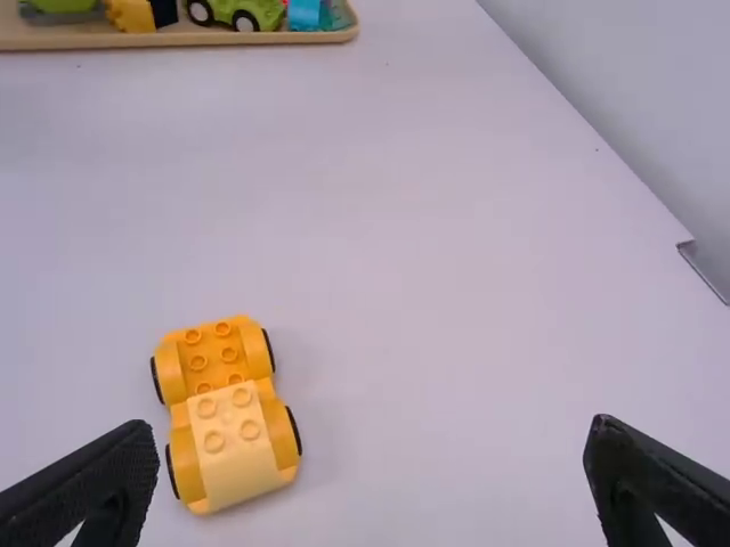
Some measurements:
Verify: the surface at (354,168) has smaller depth from the camera than the surface at (315,460). Return a boolean.
False
Verify: the surface at (135,508) has smaller depth from the camera than the surface at (624,64). Return a boolean.
True
Verify: the surface at (213,108) has smaller depth from the camera than the surface at (370,26). Return a boolean.
True
Measure how far the surface at (354,168) and the surface at (213,108) are from each other.
0.135 m.
The surface at (480,59): more than 0.36 m from the lens or not? Return a boolean.
True
If you measured straight from the surface at (135,508) to the surface at (480,59) with a ruler, what would you get?
0.552 m.
Kindly provide the distance between the surface at (370,26) and the surface at (624,64).
0.276 m.
